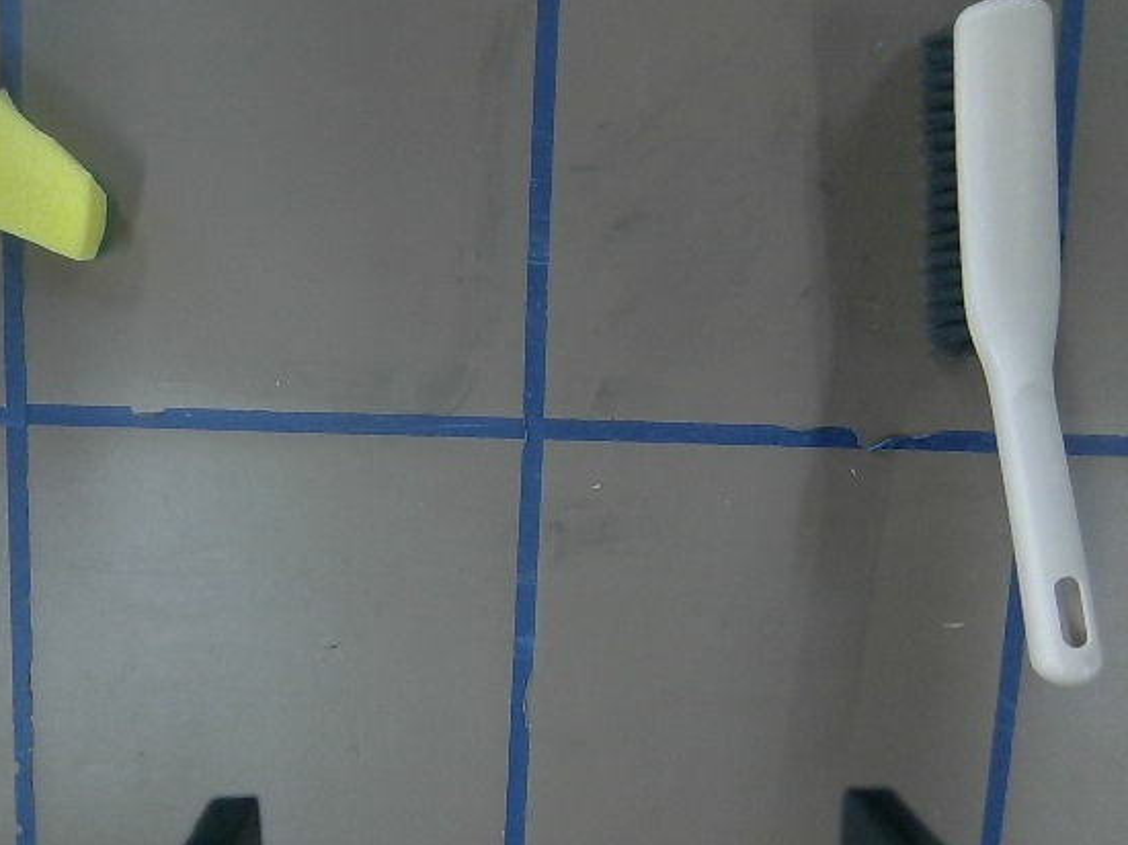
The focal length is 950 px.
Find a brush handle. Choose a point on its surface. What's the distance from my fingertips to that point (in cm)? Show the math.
Where the fingertips would meet: pixel (547, 820), depth ≈ 16.0 cm
Brush handle: pixel (1061, 628), depth ≈ 37.2 cm
Forward = object depth − fingertip depth = 37.2 − 16.0 = 21.2 cm
Right of the fingertips ≈ 21.7 cm
Down from the fingertips ≈ 0.5 cm
Total distance = √(forward² + right² + down²) = √(21.2² + 21.7² + 0.5²) = 30.3 cm
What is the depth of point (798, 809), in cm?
47.4
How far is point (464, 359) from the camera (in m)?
0.45
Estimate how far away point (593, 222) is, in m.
0.44
